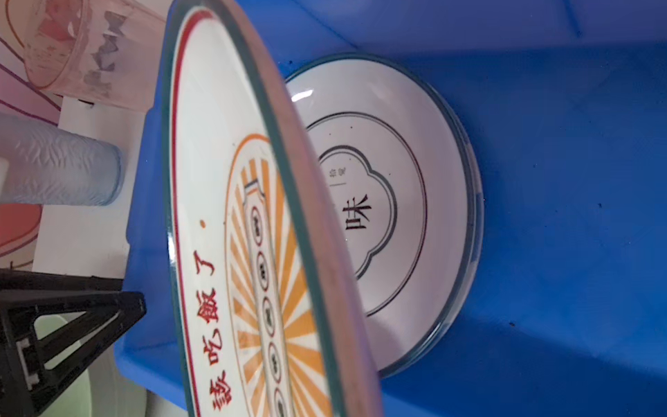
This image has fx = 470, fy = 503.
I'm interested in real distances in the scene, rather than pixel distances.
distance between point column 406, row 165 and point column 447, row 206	3.8 centimeters.
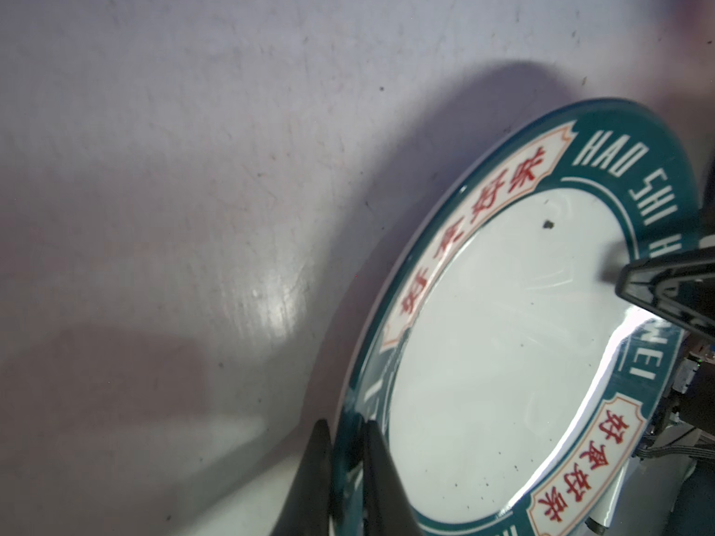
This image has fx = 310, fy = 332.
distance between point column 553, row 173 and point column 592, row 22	6.8 centimeters.
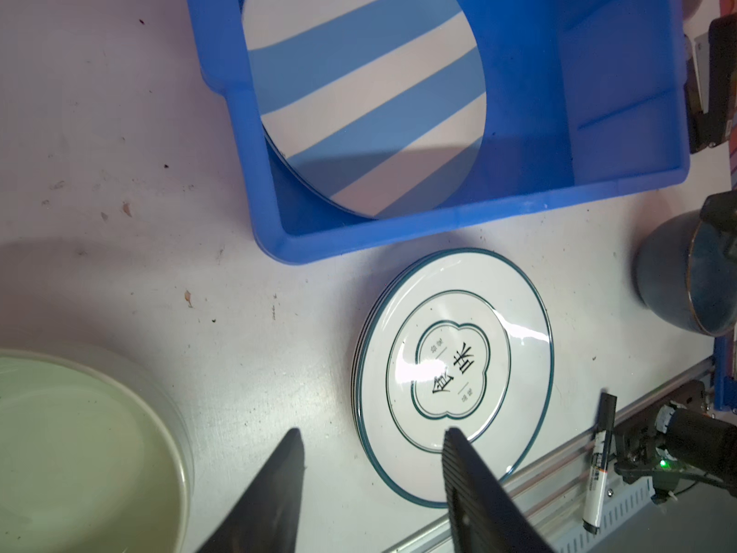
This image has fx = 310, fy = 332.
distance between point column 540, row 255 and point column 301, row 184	26.5 centimeters.
